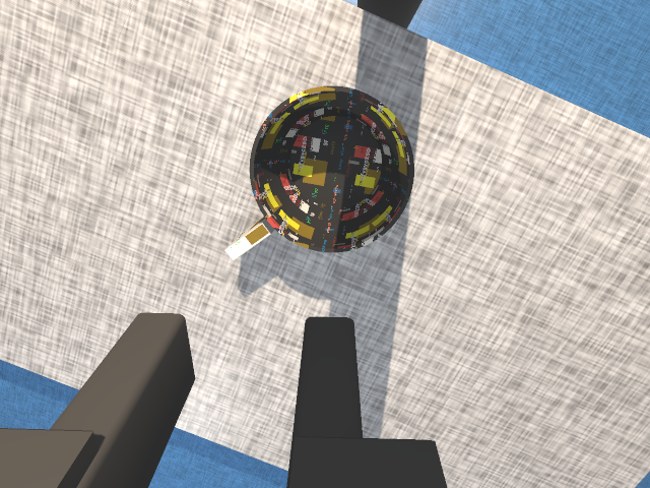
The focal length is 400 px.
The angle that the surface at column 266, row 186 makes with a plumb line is 9°.
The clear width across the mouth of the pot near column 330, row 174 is 14.5 centimeters.
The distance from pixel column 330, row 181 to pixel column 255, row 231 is 11.1 centimeters.
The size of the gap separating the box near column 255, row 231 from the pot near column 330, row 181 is 1.2 centimeters.
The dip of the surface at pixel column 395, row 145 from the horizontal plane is 77°.
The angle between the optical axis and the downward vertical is 18°.
